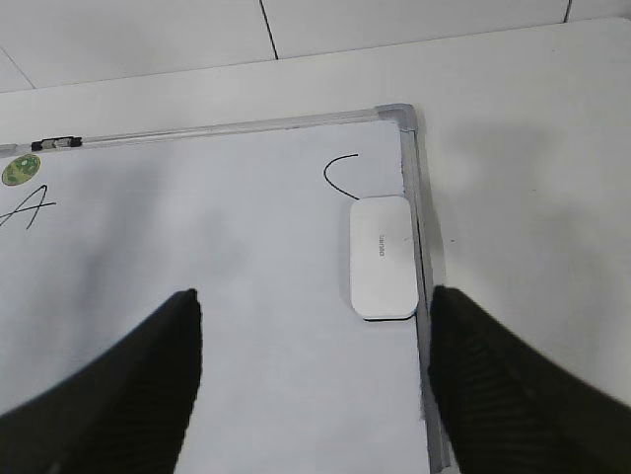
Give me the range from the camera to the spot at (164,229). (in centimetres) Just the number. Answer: 56.5
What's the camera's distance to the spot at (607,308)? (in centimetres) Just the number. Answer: 44.2
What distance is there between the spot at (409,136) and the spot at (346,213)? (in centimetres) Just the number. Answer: 12.8
